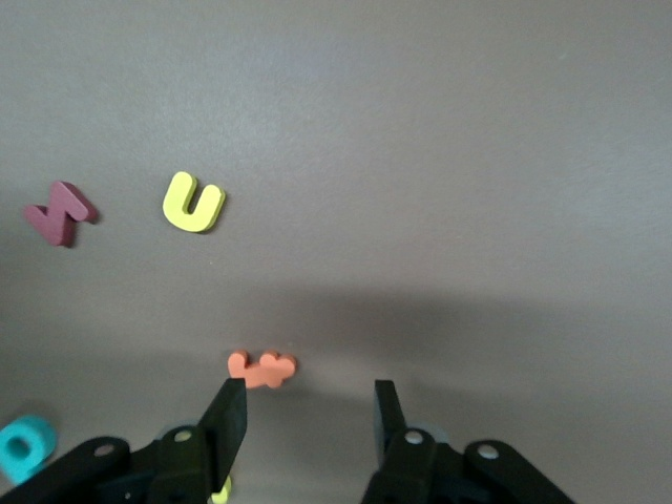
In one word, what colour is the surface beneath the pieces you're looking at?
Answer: Gray
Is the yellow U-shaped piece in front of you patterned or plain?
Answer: Plain, solid yellow
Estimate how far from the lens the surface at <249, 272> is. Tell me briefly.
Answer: Maybe 198 mm.
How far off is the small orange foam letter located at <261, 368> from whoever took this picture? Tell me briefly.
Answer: 193 mm, roughly.
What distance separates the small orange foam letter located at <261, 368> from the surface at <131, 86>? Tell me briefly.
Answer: About 146 mm.
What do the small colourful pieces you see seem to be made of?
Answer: Foam or plastic
